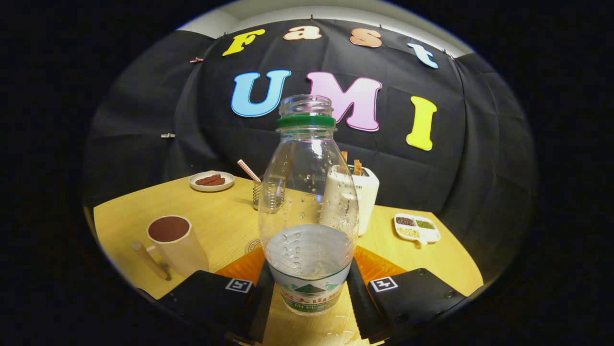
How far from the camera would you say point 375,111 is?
0.57 meters

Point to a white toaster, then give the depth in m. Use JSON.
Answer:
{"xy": [362, 199], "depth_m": 0.328}

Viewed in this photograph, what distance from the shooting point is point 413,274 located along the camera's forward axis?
0.06 meters

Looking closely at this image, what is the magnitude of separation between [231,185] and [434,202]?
97.7 centimetres

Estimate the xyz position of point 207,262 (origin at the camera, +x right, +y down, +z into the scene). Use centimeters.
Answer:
(-18.0, 16.6, 19.1)

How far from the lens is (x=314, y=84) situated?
0.59 metres

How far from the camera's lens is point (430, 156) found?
0.56 meters

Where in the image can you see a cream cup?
(177, 244)

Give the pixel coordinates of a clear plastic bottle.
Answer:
[307, 202]

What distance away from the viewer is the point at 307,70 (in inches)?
22.62

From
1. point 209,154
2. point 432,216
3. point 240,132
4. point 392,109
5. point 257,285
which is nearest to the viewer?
point 257,285

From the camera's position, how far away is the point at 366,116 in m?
0.58

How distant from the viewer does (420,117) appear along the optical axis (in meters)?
0.53

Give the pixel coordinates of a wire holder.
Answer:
(263, 195)

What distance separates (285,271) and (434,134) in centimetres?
79.3

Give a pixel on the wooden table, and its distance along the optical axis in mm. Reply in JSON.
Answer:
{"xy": [221, 221], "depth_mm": 345}

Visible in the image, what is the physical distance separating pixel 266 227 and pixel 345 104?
664mm

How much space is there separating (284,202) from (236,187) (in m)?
0.61

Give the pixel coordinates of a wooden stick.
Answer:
[149,260]

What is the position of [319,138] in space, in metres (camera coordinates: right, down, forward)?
(0.004, -0.025, 0.082)

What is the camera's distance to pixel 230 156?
0.79 metres

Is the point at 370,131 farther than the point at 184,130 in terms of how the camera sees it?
No

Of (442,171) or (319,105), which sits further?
(442,171)
